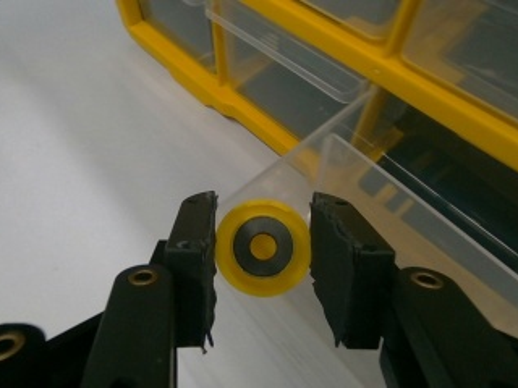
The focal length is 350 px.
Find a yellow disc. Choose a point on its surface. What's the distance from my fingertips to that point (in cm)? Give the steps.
Where the fingertips would meet: at (255, 214), depth ~ 11.2 cm
Yellow disc: at (267, 210), depth ~ 9.1 cm
Ahead = object depth - fingertip depth = 9.1 - 11.2 = -2.1 cm
Right of the fingertips ~ 0.2 cm
Down from the fingertips ~ -0.2 cm
Straight-line distance = sqrt(ahead**2 + right**2 + down**2) = sqrt((-2.1)**2 + 0.2**2 + (-0.2)**2) = 2.1 cm
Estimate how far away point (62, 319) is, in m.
0.222
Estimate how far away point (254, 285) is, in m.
0.090
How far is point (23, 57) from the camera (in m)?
0.357
